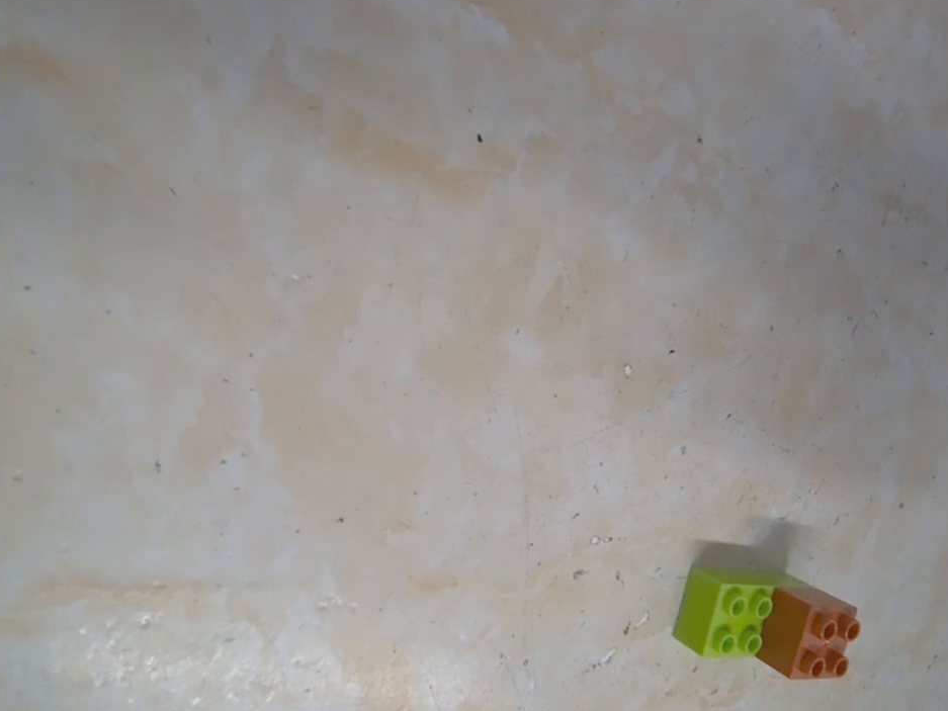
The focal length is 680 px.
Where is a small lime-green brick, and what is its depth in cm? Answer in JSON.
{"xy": [727, 601], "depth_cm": 28.5}
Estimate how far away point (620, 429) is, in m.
0.264
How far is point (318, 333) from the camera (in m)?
0.207
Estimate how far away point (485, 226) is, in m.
0.222
